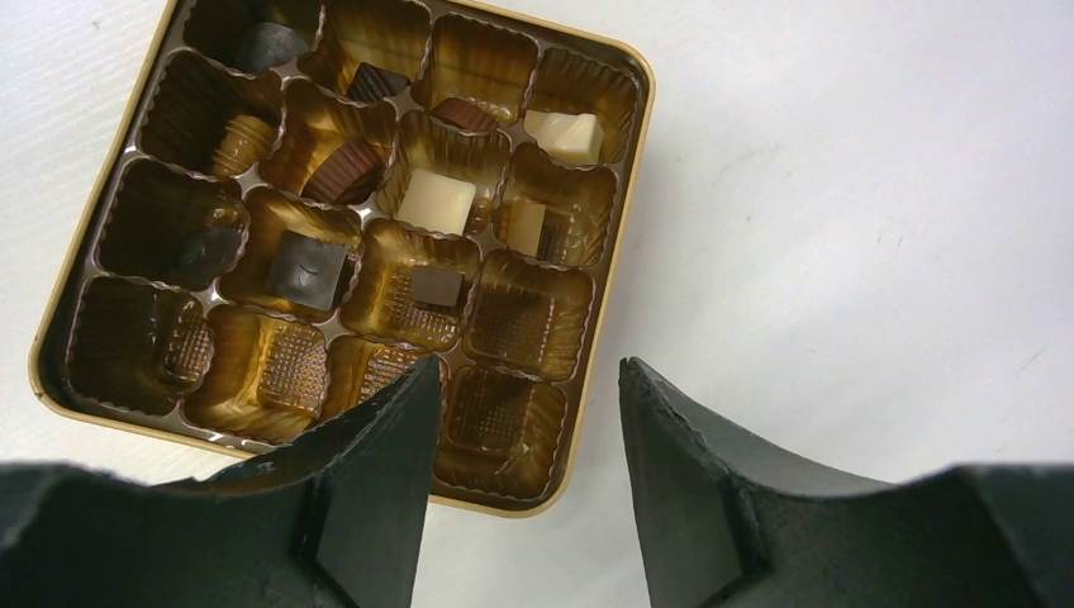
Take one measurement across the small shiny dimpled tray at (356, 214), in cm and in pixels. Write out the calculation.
Actual size ≈ 17.9 cm
Edge pixels: (104, 171), (607, 287)
Size in pixels = √((607 − 104)² + (287 − 171)²) = 516 px
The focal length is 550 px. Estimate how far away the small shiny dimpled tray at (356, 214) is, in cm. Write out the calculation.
Depth = focal length × actual size / size in pixels = 550 × 17.9 / 516 = 19.1 cm
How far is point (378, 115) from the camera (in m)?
0.207
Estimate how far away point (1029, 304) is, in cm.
27.4
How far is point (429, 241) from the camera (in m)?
0.204
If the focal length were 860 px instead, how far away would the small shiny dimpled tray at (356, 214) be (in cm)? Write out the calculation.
Depth = focal length × actual size / size in pixels = 860 × 17.9 / 516 = 29.8 cm
